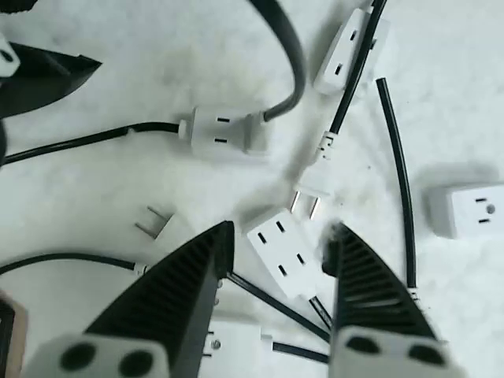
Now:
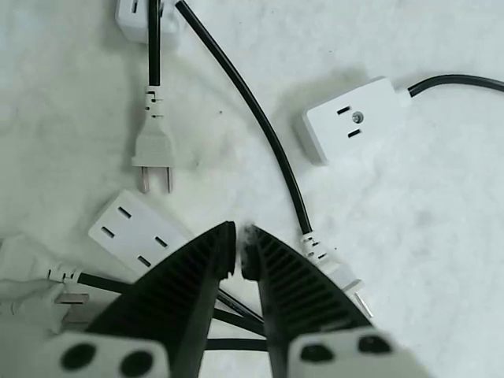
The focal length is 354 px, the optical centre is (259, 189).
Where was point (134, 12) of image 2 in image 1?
[336, 74]
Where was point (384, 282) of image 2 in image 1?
[463, 350]
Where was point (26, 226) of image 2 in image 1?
[187, 210]
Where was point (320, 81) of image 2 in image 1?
[457, 166]
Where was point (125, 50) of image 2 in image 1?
[308, 96]
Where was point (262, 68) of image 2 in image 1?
[413, 142]
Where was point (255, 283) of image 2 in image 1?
hidden
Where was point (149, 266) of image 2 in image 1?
[285, 275]
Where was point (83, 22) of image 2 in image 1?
[283, 65]
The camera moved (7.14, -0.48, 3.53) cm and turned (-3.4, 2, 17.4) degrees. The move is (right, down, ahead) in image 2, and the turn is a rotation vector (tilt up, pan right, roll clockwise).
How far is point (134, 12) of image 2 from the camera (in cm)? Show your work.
Same point in image 1: (336, 74)
Lens distortion: small
Corrected for the turn = (336, 74) rotated by (3.4, -2, -17.4) degrees = (283, 35)
Parallax in x = 283 - 134 = 149 px
Pixels from centre = 283 - 259 = 24 px
Depth = (focal length × move right - pixels from centre × move ahead) / parallax = (354 × 7.14 - 24 × 3.53) / 149 = (2527.56 - 84.72) / 149 = 2442.84 / 149 = 16.4 cm
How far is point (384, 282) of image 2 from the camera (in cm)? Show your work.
Same point in image 1: (463, 350)
Lens distortion: small
Corrected for the turn = (463, 350) rotated by (3.4, -2, -17.4) degrees = (477, 259)
Parallax in x = 477 - 384 = 93 px
Pixels from centre = 477 - 259 = 218 px
Depth = (focal length × move right - pixels from centre × move ahead) / parallax = (354 × 7.14 - 218 × 3.53) / 93 = (2527.56 - 769.54) / 93 = 1758.02 / 93 = 18.9 cm
